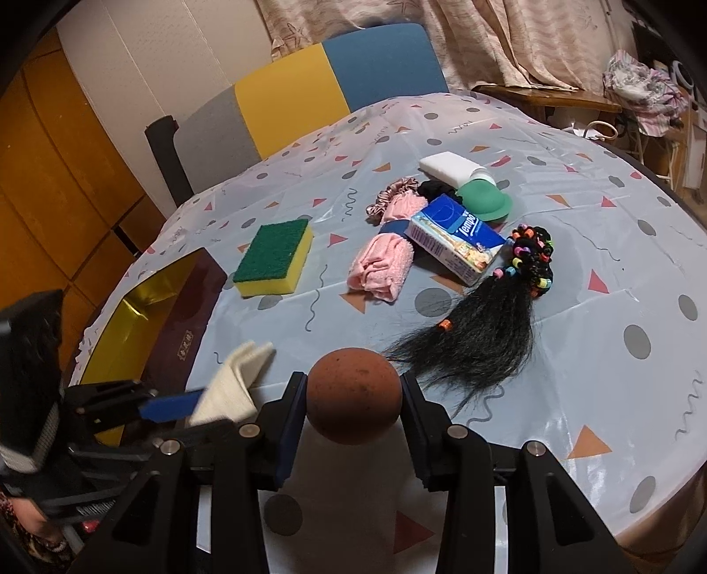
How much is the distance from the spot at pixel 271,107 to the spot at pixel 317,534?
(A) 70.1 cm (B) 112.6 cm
(B)
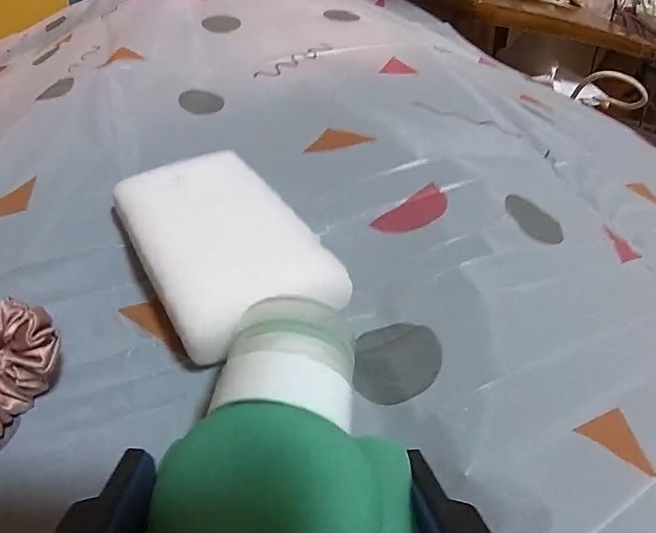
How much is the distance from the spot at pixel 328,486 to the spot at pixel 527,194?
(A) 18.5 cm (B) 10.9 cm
(A)
